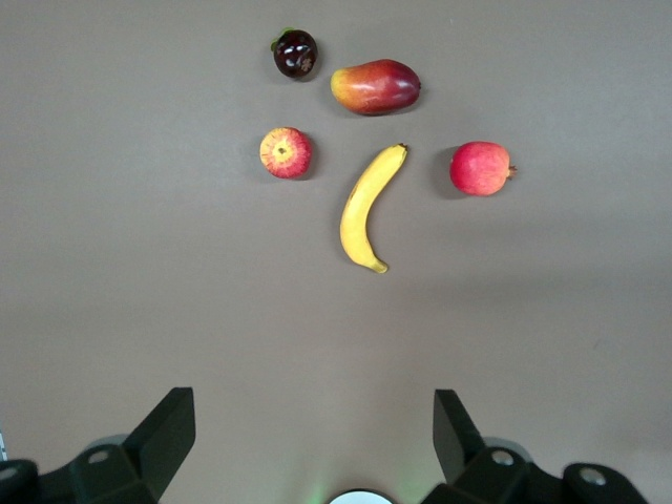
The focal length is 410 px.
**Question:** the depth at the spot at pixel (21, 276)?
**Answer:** Close to 68.4 cm.

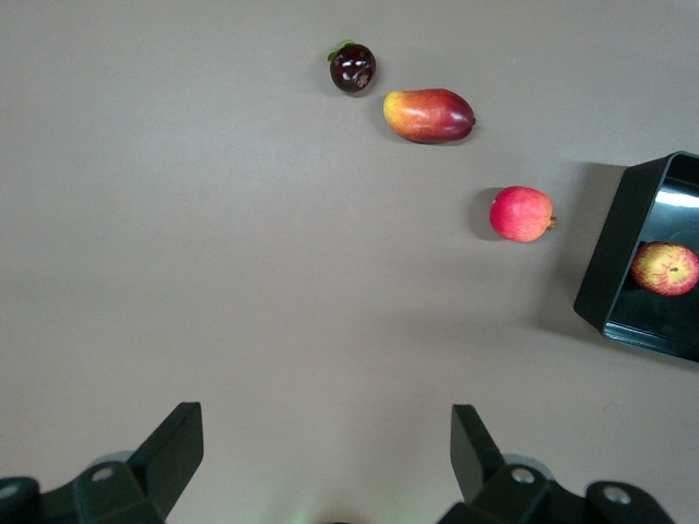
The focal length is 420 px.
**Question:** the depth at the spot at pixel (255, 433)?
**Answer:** Close to 69.5 cm.

